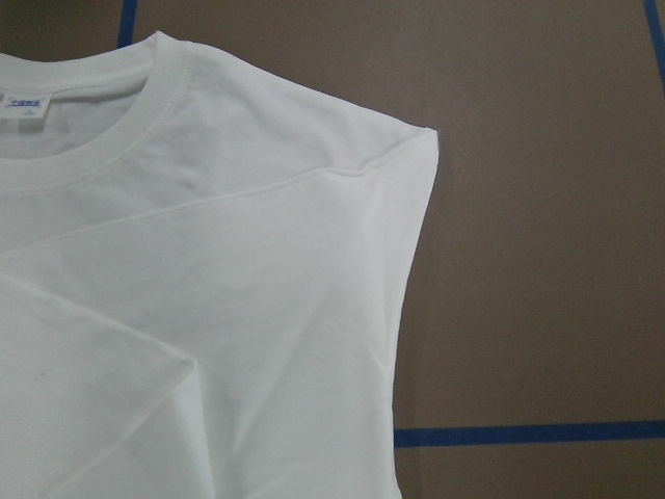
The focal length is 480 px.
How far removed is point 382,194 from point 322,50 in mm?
120

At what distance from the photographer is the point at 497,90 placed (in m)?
0.345

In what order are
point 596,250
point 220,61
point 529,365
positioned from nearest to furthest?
1. point 529,365
2. point 596,250
3. point 220,61

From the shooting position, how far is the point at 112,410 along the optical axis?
0.883ft

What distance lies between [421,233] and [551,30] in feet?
0.643

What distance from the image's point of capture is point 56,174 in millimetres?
309

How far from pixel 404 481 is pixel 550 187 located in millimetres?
211

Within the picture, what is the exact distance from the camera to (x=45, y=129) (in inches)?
12.50

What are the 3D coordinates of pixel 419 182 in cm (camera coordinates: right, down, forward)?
(5.6, -4.3, 31.7)

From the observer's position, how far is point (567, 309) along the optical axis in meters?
0.303

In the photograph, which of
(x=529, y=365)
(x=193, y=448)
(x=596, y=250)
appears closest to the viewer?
(x=193, y=448)

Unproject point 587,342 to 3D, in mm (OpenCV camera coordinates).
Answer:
(157, 59, 298)

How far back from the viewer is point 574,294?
306 millimetres

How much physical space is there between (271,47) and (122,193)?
14.7cm

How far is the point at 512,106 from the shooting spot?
1.124 ft

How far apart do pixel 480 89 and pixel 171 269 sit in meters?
0.246

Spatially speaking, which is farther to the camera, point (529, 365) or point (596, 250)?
point (596, 250)

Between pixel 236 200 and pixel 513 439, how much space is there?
0.222 m

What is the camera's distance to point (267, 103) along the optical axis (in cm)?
33.2

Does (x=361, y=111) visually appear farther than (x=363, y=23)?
No

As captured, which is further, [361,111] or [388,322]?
[361,111]

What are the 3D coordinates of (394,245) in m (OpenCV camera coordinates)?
(0.038, -0.001, 0.303)

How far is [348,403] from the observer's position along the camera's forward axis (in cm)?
27.5
